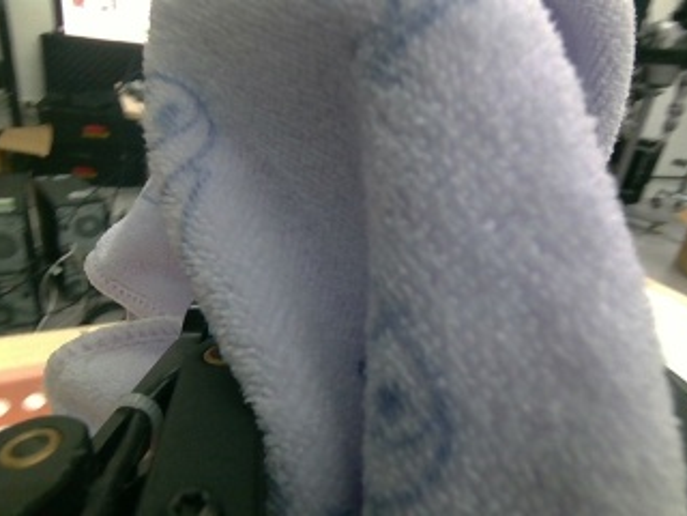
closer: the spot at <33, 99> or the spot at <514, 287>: the spot at <514, 287>
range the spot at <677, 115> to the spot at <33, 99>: 4.17 m
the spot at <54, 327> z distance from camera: 1.39 m
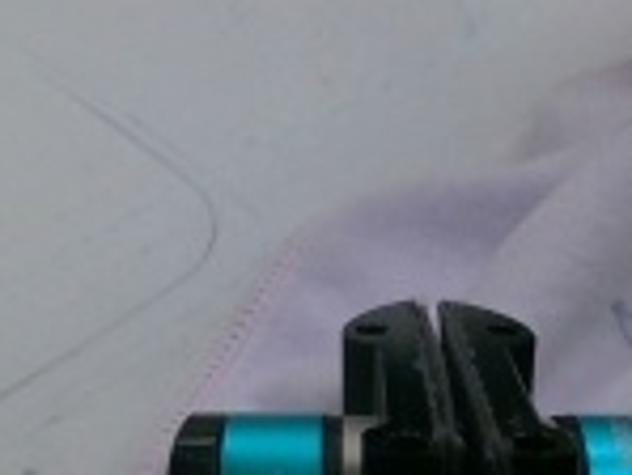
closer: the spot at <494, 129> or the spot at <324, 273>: the spot at <324, 273>
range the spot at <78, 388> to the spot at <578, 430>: 0.12 m
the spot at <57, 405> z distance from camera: 0.17 m
